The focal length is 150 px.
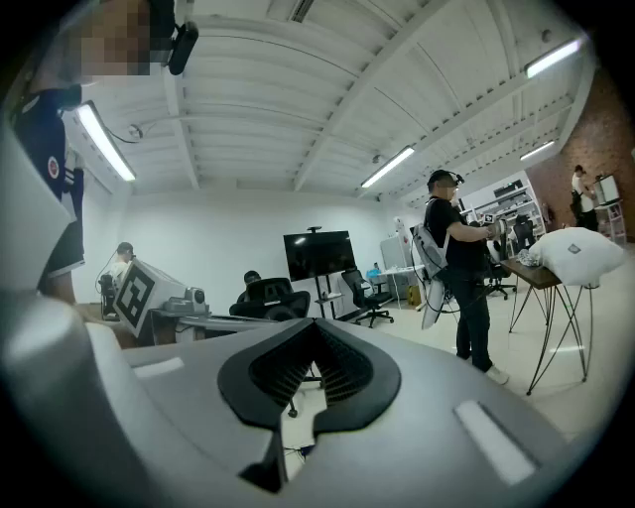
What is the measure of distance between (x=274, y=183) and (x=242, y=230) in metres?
1.183

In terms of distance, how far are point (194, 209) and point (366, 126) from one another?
10.036 ft

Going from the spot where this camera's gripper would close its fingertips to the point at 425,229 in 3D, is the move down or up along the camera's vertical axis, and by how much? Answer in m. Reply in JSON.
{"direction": "up", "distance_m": 0.196}

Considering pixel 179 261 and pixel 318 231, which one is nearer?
pixel 179 261

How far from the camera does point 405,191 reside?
3935mm

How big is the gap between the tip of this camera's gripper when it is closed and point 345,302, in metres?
2.971

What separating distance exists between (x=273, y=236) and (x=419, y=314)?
2.860 m

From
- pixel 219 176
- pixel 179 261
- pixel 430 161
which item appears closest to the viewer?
pixel 179 261

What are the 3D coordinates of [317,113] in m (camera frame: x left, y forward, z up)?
(-0.012, 1.527, 1.705)

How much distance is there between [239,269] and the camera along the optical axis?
2.273 meters

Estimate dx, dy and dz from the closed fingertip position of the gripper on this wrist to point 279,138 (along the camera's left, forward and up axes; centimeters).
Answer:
(51.7, 172.7, 161.8)

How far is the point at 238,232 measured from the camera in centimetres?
237.8

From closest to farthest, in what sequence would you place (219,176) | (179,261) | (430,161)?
(179,261), (219,176), (430,161)

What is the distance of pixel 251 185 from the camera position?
2.654 metres

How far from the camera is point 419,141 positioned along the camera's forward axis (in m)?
2.091

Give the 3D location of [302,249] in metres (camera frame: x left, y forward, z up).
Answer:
(0.232, 2.475, -0.022)

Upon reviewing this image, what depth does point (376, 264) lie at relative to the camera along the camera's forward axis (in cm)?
336.5

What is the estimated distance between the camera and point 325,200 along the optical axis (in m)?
3.257

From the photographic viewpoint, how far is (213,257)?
2.145m

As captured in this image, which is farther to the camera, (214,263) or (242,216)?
(242,216)

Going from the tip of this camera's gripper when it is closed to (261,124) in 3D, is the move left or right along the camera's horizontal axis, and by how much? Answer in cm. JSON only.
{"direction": "left", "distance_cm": 69.0}

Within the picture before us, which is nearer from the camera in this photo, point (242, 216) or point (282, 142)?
point (282, 142)

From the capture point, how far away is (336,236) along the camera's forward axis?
2.723 meters

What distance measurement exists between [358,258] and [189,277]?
10.637 feet

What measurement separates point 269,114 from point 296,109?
33.0 cm

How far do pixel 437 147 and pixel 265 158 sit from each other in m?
3.295

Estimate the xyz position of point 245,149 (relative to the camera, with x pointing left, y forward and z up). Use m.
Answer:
(1.047, 1.878, 1.469)
